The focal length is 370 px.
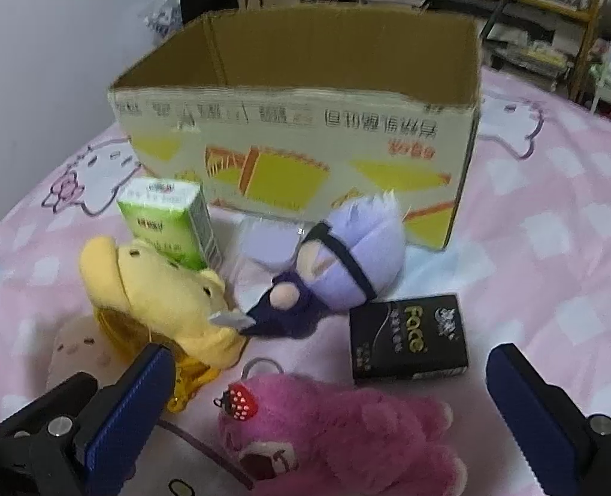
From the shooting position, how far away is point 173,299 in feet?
0.611

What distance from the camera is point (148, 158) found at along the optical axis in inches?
10.43

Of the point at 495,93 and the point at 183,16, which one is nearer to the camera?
the point at 495,93

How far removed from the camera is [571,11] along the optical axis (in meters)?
0.604

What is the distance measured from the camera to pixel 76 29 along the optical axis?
0.823 metres

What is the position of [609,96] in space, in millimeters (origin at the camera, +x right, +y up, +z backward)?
(699, 352, -587)

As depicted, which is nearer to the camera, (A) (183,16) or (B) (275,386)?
(B) (275,386)

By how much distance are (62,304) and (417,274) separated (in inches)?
10.88

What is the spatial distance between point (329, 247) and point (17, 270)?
12.78 inches

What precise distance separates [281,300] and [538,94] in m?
0.392

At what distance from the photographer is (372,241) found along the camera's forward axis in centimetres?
17.8

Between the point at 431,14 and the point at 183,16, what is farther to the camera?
the point at 183,16

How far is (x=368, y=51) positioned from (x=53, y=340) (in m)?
0.346

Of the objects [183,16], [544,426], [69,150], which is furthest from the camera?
[69,150]

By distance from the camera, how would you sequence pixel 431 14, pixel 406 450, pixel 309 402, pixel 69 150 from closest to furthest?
pixel 406 450 → pixel 309 402 → pixel 431 14 → pixel 69 150

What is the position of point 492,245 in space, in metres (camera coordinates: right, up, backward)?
(0.129, 0.001, -0.234)

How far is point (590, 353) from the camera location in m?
0.176

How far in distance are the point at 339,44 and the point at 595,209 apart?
0.844 ft

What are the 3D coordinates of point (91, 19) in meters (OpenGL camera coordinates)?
(-0.677, 0.693, -0.838)

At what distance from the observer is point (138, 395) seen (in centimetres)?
8.2

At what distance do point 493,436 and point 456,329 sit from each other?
0.218 ft

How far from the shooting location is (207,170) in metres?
0.253

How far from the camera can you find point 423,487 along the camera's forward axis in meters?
0.125
